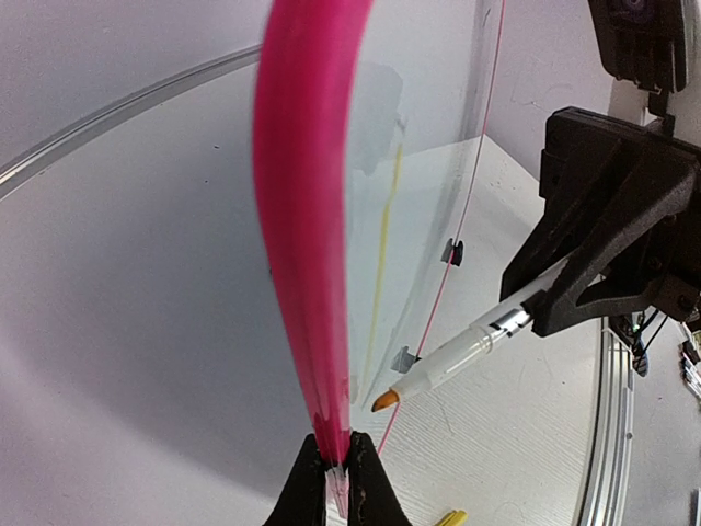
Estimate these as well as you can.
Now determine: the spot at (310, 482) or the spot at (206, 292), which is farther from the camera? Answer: The spot at (206, 292) sits farther back.
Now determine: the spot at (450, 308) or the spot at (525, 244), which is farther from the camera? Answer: The spot at (450, 308) sits farther back.
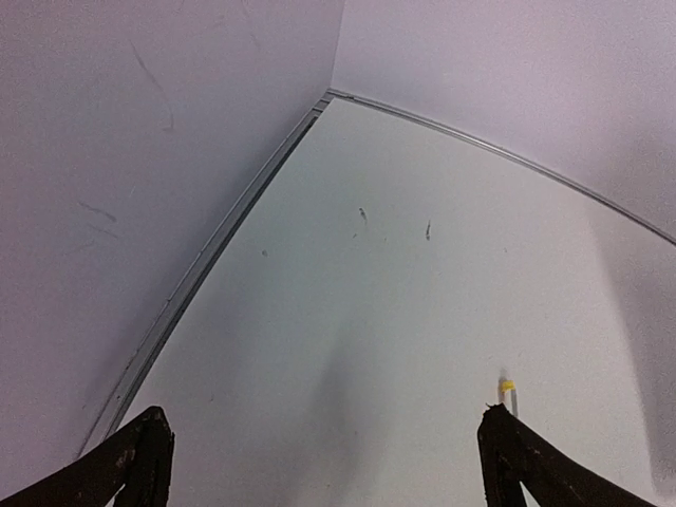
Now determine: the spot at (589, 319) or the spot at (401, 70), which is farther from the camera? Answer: The spot at (401, 70) sits farther back.
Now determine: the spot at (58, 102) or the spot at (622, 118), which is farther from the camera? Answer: The spot at (622, 118) sits farther back.
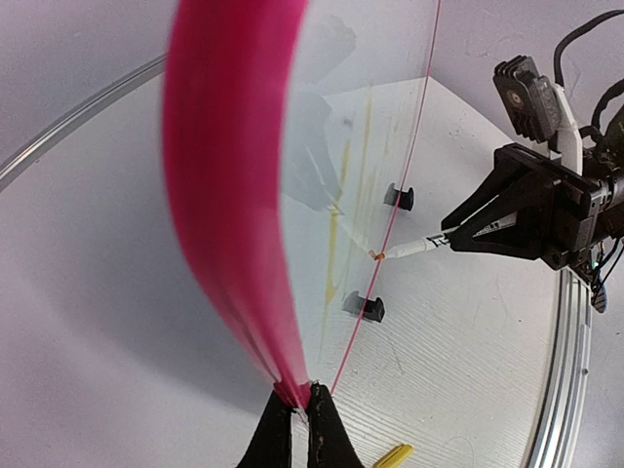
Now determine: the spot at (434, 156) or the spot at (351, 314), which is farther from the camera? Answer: The spot at (434, 156) sits farther back.
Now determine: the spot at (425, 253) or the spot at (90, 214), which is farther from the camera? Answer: The spot at (425, 253) sits farther back.
